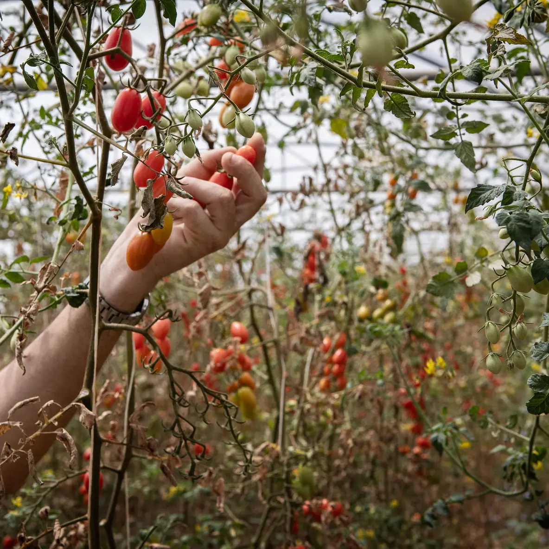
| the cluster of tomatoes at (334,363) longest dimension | 10.8 cm |
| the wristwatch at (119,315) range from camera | 87.8 cm |
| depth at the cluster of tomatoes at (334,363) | 138.6 cm |
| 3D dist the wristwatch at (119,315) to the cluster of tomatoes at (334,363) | 59.2 cm |
